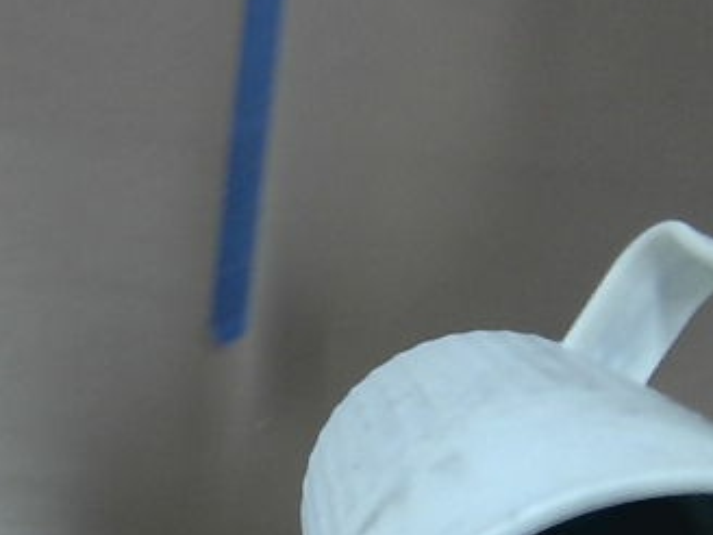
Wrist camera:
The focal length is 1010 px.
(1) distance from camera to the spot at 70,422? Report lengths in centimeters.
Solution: 25.9 centimeters.
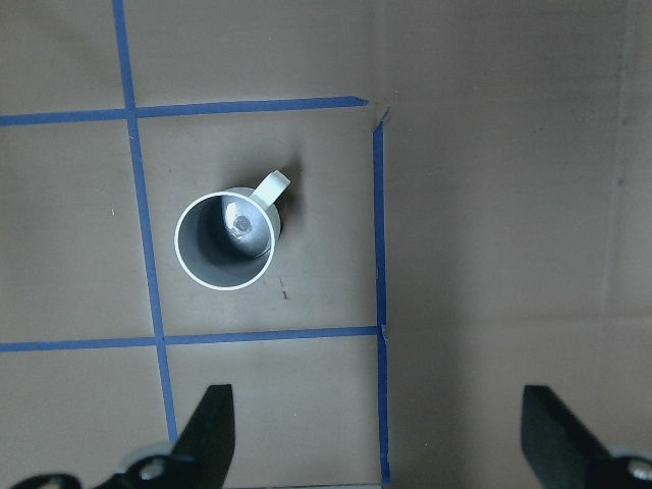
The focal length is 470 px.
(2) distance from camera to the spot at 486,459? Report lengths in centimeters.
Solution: 54.7 centimeters.
